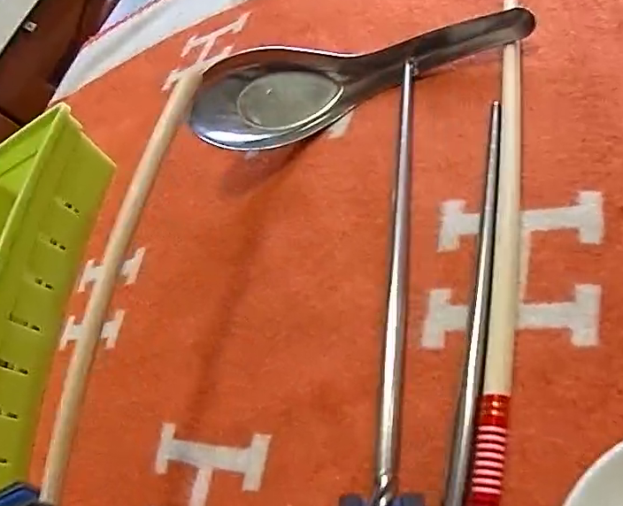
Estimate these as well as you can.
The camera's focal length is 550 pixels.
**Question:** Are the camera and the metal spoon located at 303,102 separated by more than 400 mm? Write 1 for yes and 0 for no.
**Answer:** 0

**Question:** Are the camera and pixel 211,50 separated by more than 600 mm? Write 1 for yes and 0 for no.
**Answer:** 0

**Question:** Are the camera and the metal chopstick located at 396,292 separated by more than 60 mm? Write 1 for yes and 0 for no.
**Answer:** 1

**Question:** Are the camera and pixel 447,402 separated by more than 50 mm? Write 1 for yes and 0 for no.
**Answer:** 1

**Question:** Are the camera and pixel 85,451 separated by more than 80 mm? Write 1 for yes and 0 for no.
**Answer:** 1

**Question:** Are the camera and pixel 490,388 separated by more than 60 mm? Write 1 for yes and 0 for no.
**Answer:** 1

